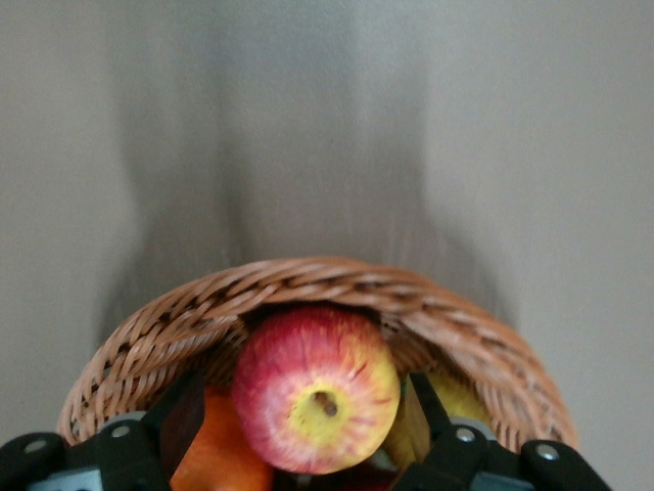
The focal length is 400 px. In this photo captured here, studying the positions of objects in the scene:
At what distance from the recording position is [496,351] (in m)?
0.16

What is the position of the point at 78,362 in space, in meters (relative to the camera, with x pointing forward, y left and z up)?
(0.232, 0.149, -0.066)

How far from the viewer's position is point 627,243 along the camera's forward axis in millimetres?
214

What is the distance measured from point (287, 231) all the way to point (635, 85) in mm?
188

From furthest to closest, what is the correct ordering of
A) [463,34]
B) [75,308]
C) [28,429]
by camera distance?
[28,429], [75,308], [463,34]

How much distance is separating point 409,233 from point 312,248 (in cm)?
5.3

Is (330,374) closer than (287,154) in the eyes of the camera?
Yes

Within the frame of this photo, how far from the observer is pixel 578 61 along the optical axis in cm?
19.1

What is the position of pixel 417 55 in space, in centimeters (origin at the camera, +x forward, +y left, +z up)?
(19.0, -4.2, 9.4)

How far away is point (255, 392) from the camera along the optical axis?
6.04 inches

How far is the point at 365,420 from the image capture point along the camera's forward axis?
0.15 m

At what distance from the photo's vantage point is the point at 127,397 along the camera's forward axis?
179 mm

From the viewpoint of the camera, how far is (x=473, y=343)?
0.16 meters

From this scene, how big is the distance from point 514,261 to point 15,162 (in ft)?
0.88

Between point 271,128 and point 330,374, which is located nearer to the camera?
point 330,374

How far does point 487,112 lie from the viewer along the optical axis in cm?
19.7

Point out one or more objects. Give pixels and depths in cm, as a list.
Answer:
- red-and-yellow apple [315, 387]: 15.2 cm
- orange fruit [209, 461]: 16.4 cm

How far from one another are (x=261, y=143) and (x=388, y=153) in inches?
2.56
